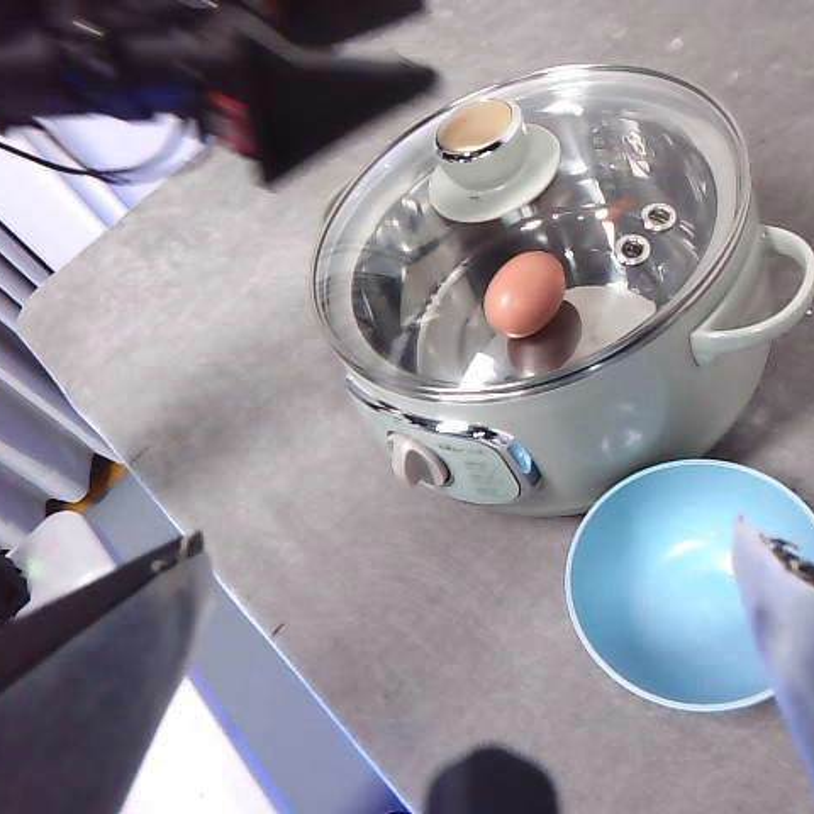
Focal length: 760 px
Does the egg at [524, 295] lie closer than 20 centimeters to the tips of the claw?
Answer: No
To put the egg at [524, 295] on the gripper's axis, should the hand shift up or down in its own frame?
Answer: Down
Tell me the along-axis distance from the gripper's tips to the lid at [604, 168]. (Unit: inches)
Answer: About 14.1 inches
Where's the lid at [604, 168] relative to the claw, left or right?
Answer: Right
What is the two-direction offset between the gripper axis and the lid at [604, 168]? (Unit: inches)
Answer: 2.9 inches to the right and 1.5 inches up
